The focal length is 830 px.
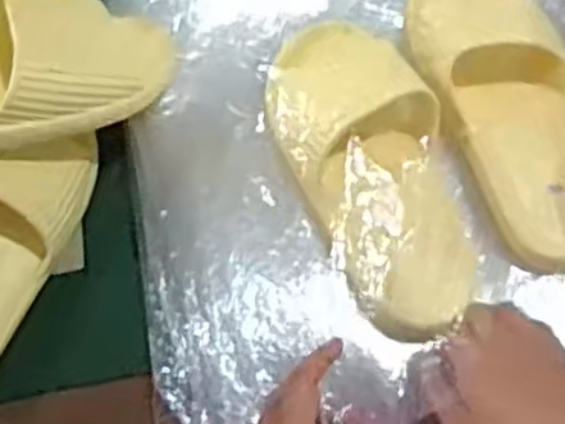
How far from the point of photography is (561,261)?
54.7 cm

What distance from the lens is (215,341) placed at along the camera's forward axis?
549 millimetres

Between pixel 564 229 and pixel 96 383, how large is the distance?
0.333 m

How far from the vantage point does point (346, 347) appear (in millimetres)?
532

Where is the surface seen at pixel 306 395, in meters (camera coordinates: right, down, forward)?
(0.016, 0.108, 0.497)

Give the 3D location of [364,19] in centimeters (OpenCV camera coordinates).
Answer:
(6.5, -14.9, 63.1)

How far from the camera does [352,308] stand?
539mm

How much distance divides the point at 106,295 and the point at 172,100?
0.145 m

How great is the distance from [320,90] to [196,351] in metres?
0.192

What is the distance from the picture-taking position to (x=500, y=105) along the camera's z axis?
0.564 m

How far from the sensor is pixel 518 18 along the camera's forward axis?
583 millimetres

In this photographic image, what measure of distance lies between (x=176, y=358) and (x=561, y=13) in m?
0.372

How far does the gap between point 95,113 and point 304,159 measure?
0.143 metres

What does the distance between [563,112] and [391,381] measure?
8.62 inches

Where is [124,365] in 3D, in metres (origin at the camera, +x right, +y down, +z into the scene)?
(-0.104, 0.103, 0.582)

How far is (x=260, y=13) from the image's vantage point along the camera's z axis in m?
0.629

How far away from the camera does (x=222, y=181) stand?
0.579 meters

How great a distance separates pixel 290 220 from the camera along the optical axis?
0.557 metres
